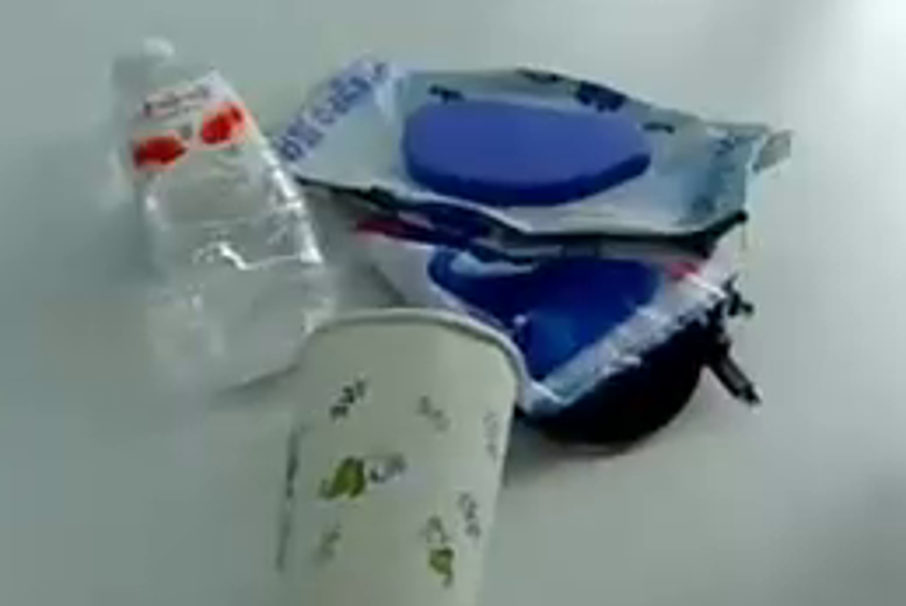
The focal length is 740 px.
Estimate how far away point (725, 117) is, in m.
0.40
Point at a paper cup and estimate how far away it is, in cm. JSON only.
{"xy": [400, 390], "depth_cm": 18.7}
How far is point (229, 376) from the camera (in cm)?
25.8
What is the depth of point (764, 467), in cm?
27.3
